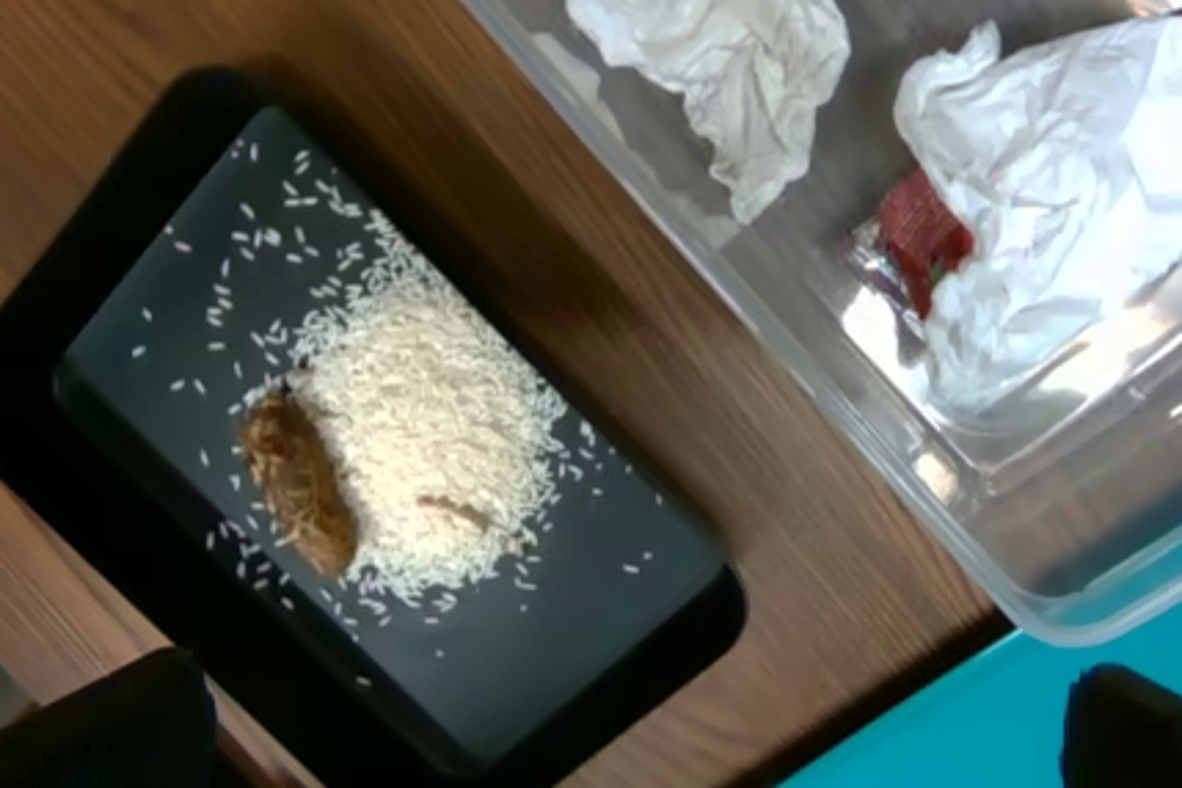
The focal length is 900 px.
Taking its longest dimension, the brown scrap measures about 7.3 cm.
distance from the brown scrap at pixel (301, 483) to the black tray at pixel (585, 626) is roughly 12.5 cm
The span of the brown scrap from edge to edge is 2.7 cm.
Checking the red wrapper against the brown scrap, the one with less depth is the red wrapper.
